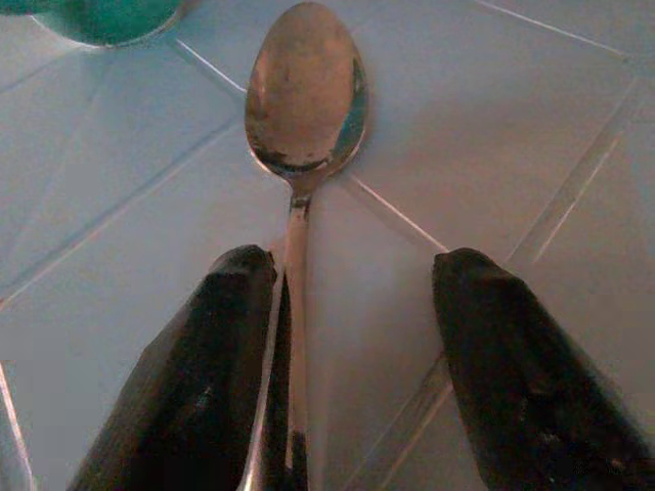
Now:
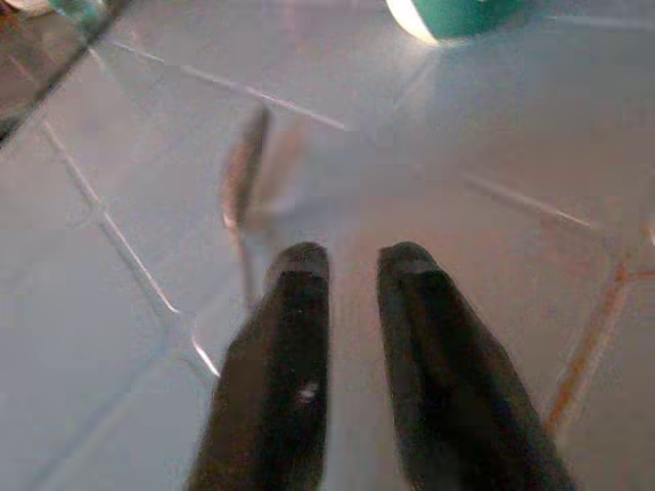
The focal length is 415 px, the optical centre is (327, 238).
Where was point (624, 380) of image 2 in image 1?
out of view
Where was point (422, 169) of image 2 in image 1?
out of view
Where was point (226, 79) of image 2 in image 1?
out of view
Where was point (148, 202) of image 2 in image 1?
out of view
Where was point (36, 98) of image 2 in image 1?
out of view
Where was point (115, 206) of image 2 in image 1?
out of view
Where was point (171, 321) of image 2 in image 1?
out of view
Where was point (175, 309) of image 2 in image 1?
out of view
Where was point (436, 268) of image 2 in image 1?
on the gripper
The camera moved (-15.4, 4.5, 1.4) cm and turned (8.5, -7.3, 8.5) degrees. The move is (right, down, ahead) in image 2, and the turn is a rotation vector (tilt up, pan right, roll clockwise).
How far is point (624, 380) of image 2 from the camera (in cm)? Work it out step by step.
Same point in image 1: out of view, so can't triangulate
Estimated depth ≈ 8.6 cm
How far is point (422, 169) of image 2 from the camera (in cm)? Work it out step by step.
Same point in image 1: out of view, so can't triangulate
Estimated depth ≈ 14.6 cm
